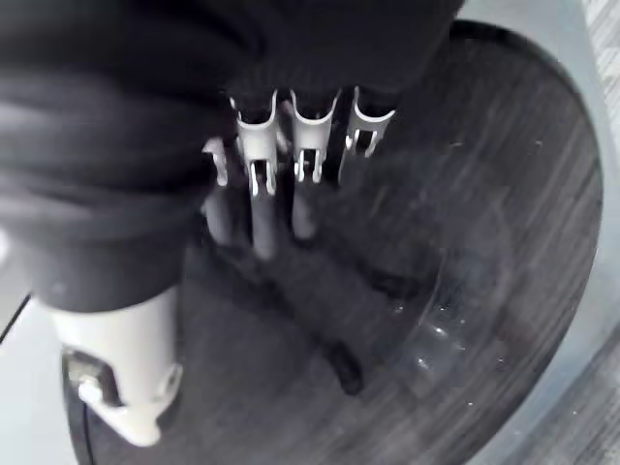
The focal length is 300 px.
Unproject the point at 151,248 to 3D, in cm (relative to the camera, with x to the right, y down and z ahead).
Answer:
(-3.4, 0.0, 6.8)

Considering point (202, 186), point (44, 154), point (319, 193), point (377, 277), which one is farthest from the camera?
point (377, 277)

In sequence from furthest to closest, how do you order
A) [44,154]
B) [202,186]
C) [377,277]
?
1. [377,277]
2. [202,186]
3. [44,154]

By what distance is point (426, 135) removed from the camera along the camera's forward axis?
17.7cm

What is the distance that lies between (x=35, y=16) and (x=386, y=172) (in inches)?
6.47

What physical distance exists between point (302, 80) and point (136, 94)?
32 millimetres

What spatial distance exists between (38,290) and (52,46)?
5.0cm

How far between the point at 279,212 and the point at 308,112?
51 millimetres

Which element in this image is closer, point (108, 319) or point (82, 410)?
point (108, 319)

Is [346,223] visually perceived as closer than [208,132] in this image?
No

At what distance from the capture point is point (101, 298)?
68mm

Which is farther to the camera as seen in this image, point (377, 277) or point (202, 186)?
point (377, 277)

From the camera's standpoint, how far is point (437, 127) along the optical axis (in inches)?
6.94

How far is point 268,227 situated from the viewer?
0.461 feet

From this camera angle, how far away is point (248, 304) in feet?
0.589

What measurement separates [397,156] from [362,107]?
0.245 feet

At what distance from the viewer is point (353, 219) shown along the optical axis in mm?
182

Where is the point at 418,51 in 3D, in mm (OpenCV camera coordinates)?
(26, -44, 68)

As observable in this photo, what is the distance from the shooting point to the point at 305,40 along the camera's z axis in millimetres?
55

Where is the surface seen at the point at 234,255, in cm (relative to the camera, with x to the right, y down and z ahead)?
(-3.8, 0.3, 16.8)

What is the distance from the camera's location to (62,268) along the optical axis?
0.062 m

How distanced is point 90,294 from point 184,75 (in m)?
0.049

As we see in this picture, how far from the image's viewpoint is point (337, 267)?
19.2 cm
